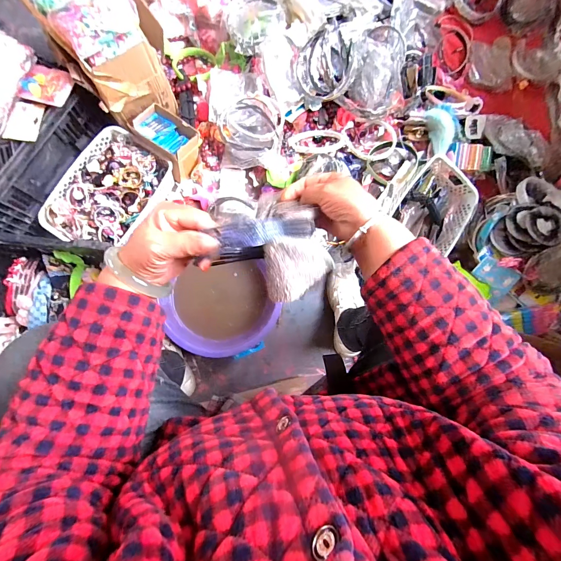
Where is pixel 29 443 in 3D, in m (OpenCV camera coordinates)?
(-0.204, 0.132, 0.243)

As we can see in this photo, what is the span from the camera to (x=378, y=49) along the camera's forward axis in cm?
74.6

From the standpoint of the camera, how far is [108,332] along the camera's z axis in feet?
0.913

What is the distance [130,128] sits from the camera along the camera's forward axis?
698mm

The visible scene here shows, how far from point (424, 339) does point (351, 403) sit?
100 millimetres

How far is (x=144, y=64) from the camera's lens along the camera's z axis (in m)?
0.623

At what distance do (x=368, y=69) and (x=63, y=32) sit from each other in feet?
2.252

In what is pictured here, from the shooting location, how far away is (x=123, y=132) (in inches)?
28.81

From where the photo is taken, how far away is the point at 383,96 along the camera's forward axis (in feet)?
2.582

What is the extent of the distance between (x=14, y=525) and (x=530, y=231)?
37.76 inches

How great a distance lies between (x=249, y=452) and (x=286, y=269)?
16.7 cm

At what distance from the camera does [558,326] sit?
2.584 ft

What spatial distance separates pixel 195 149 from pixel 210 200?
0.433 ft

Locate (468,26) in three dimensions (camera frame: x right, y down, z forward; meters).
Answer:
(0.648, -0.875, 1.031)

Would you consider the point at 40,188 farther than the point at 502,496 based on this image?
Yes

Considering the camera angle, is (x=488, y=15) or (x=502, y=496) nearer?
(x=502, y=496)

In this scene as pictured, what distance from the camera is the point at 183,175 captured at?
807mm

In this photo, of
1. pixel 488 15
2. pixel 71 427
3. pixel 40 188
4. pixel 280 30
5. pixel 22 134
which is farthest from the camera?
pixel 488 15

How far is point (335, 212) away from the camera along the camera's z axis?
1.135 feet

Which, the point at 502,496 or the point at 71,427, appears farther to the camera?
the point at 71,427

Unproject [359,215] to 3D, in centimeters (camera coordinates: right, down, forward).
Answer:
(8.7, -7.1, 32.8)

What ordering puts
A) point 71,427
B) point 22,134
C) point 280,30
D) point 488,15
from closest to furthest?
point 71,427 < point 22,134 < point 280,30 < point 488,15

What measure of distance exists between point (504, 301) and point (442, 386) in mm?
613
